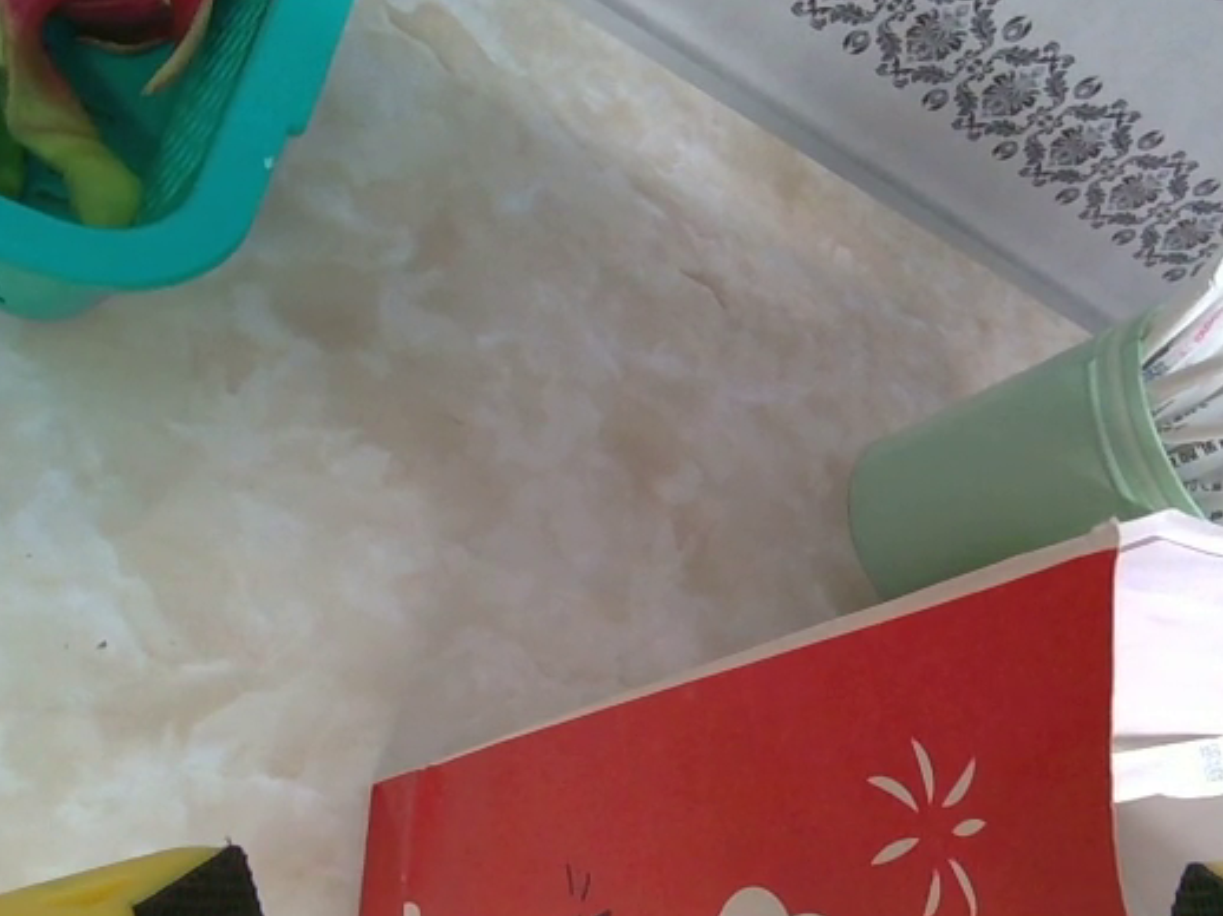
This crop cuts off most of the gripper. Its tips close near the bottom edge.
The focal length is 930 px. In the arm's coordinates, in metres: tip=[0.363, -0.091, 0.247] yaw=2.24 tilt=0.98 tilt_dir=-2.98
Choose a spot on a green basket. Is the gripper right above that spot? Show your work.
Green basket: at (206, 142)
Spot straight below the gripper: (245, 898)
Error right in the image ≈ -0.057 m
Error up in the image ≈ 0.173 m
Image right, in the arm's axes = (cos(yaw), sin(yaw)) = (cos(2.24), sin(2.24)) = (-0.620, 0.784)
Image up, in the arm's axes = (-sin(yaw), cos(yaw)) = (-0.784, -0.620)
Move = error right * image right + error up * image up = -0.057 * (-0.620, 0.784) + 0.173 * (-0.784, -0.620) = (-0.100, -0.152) m
Goal = tip + move = (0.363, -0.091) + (-0.100, -0.152) = (0.263, -0.243) m
Distance to move = sqrt((-0.100)^2 + (-0.152)^2) = 0.182 m
Lined up (within 0.02 m)? 0.182 >= 0.02, so no
